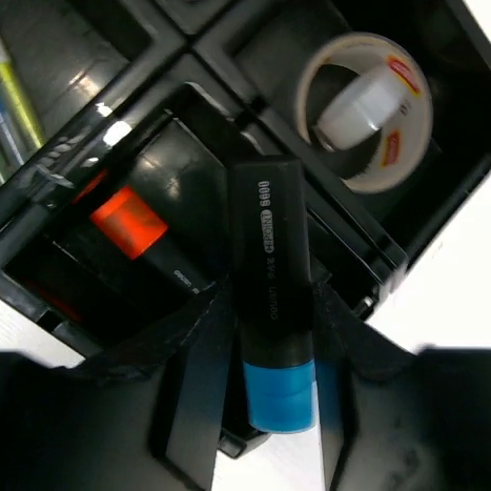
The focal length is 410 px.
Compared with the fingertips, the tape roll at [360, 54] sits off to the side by 5 cm right.
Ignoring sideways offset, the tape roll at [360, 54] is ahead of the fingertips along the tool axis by 15 cm.
